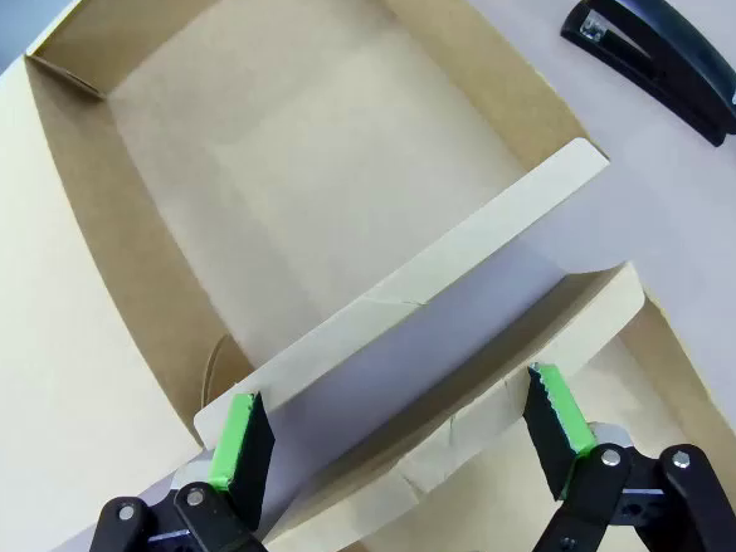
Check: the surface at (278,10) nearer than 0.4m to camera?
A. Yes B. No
A
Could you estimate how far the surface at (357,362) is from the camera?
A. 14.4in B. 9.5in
B
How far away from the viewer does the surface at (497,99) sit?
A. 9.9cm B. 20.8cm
B
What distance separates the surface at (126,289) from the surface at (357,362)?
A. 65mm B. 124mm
B
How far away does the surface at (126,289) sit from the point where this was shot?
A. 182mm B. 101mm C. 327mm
A
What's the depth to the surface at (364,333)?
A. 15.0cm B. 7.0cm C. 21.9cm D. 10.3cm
A
